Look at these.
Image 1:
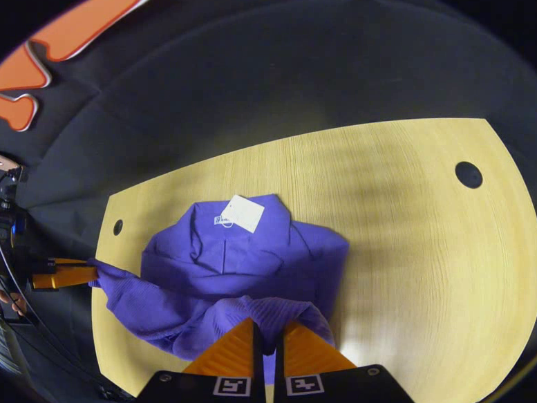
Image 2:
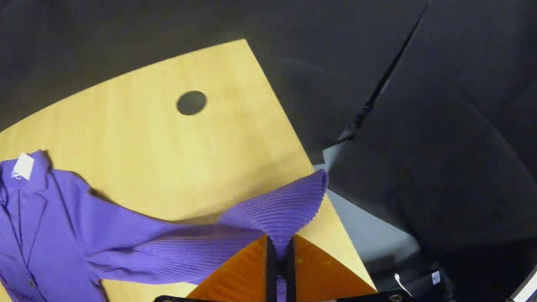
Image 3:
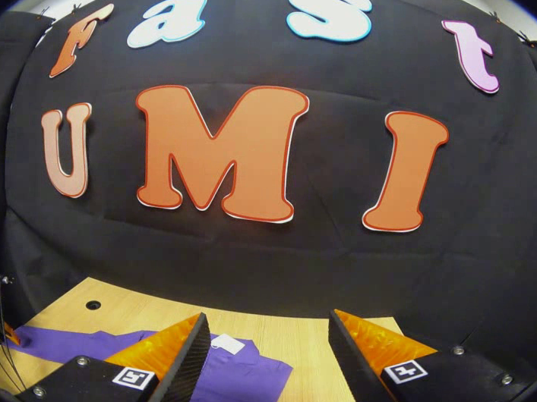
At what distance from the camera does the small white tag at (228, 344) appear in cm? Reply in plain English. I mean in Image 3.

That's 51.6cm.

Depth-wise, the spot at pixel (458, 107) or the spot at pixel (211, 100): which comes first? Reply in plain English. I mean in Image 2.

the spot at pixel (211, 100)

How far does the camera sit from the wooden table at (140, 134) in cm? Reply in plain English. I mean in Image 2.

It's about 37.4cm away.

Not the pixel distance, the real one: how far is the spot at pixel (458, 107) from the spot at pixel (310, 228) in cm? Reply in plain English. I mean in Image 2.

~52.1cm

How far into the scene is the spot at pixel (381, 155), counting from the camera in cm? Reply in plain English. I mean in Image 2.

It's 82.6cm away.

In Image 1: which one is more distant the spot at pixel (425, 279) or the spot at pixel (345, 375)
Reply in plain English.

Probably the spot at pixel (425, 279).

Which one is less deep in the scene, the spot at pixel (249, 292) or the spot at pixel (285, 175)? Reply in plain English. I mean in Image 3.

The spot at pixel (285, 175) is nearer the lens.

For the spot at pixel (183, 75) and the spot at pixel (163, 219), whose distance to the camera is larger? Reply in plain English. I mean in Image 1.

The farther one is the spot at pixel (163, 219).

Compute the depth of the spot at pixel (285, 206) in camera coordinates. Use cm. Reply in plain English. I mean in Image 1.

The spot at pixel (285, 206) sits about 35.3cm away.

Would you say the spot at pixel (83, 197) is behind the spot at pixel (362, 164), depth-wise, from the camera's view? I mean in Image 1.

Yes.

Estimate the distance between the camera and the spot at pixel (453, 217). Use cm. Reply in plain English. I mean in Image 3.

Roughly 48.3cm from the viewpoint.

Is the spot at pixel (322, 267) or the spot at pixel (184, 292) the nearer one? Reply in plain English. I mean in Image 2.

Pretty sure it's the spot at pixel (322, 267).

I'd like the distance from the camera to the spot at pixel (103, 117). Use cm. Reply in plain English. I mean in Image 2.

It's about 38.7cm away.

